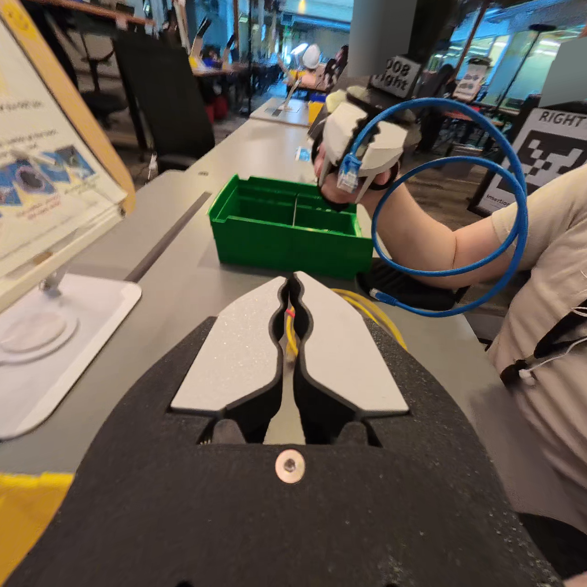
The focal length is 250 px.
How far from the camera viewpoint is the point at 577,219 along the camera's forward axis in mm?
334

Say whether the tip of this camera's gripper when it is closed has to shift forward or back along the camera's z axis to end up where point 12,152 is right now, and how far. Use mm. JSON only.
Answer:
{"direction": "forward", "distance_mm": 69}

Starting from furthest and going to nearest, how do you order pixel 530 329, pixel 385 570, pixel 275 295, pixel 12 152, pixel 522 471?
pixel 530 329, pixel 522 471, pixel 12 152, pixel 275 295, pixel 385 570

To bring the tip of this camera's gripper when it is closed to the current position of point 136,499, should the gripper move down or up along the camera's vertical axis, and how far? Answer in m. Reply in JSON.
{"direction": "down", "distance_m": 0.046}

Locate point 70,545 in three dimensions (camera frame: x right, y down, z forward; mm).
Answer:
(-36, 40, 39)

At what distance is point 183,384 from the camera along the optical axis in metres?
0.069

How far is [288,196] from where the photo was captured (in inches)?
22.40

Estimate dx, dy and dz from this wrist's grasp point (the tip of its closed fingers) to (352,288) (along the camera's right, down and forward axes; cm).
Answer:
(11.4, -0.1, 32.5)

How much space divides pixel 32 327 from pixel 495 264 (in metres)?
0.673

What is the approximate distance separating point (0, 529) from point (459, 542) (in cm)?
25.6

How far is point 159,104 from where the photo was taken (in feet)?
3.794

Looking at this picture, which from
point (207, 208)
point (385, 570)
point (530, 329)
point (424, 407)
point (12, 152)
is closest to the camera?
point (385, 570)

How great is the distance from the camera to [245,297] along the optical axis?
10.6cm

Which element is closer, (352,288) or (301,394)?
(301,394)

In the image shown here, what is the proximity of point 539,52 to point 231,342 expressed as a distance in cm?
760.7

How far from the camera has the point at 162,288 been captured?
1.326 ft

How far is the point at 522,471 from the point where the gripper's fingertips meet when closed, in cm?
35.6

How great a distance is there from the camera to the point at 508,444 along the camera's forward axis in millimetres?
295

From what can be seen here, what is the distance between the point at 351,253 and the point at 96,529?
430 millimetres

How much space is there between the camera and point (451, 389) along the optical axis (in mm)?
339

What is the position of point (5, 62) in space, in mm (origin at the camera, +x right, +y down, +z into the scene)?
(-253, -203, 216)

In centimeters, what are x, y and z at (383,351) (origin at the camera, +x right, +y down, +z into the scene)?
(3.0, 1.9, 8.2)

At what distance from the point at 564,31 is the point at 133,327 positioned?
7498 millimetres

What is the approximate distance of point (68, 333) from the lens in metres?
0.315

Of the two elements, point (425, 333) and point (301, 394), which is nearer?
point (301, 394)

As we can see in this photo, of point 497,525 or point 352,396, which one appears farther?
point 352,396

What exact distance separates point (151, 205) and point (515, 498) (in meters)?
0.795
